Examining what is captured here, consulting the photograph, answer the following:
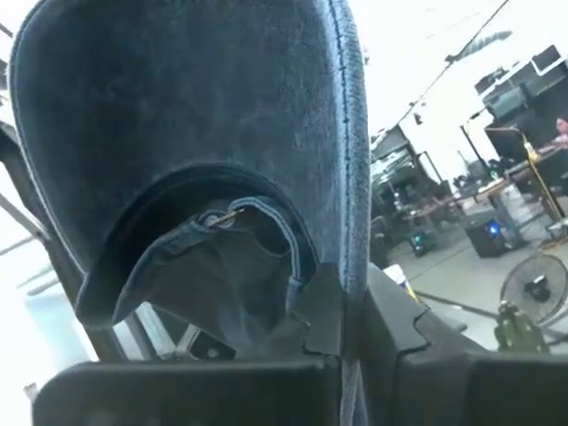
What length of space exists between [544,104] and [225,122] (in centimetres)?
575.7

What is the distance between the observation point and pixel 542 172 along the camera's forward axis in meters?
4.481

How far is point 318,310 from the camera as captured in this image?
7.4 cm

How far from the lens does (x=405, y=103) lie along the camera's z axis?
17.352 feet

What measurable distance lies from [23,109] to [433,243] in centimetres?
584.0

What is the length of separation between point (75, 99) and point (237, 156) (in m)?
0.076

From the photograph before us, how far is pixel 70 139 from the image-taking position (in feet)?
0.596

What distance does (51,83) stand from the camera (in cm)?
17.1

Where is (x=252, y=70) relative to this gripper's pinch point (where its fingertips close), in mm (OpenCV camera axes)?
(-30, -78, 52)

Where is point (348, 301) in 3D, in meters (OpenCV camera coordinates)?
(0.015, 0.020, 0.087)

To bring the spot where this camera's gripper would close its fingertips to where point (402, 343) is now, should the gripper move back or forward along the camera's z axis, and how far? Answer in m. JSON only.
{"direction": "back", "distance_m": 0.046}

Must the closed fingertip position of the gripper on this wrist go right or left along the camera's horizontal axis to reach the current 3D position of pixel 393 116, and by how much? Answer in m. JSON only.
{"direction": "right", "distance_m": 1.568}

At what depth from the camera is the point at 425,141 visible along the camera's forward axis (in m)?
5.371

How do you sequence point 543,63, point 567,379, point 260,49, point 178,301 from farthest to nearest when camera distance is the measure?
point 543,63
point 178,301
point 260,49
point 567,379

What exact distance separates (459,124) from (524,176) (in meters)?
1.096

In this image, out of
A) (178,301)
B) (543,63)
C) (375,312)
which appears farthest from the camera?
(543,63)

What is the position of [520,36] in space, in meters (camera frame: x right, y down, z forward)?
(3.032, -2.271, 4.699)

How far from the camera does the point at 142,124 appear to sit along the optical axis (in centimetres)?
18.9

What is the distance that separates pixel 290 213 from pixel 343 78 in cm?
8.1

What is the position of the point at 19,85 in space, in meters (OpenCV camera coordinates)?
(-0.110, -0.053, 0.166)

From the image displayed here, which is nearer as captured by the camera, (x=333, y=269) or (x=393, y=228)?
(x=333, y=269)

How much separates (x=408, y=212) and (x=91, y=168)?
574.4 cm

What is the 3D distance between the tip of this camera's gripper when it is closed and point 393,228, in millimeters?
5855

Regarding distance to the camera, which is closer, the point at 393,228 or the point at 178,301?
the point at 178,301

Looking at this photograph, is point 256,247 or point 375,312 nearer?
point 375,312

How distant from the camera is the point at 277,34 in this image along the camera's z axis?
14.4cm

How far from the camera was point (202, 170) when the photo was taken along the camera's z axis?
0.617 feet
